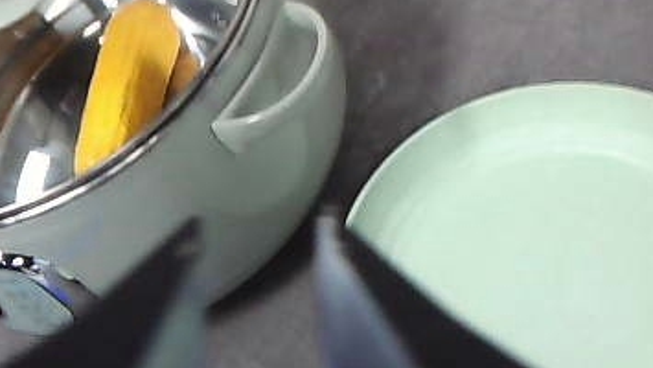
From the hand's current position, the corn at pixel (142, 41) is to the left.
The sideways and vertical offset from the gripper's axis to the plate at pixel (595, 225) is 15.1 centimetres to the right and 12.8 centimetres down.
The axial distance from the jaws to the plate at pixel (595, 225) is 21.4 centimetres.
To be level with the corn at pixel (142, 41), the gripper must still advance 33.0 centimetres.
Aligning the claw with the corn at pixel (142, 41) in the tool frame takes 6.8 centimetres to the left and 7.9 centimetres down.
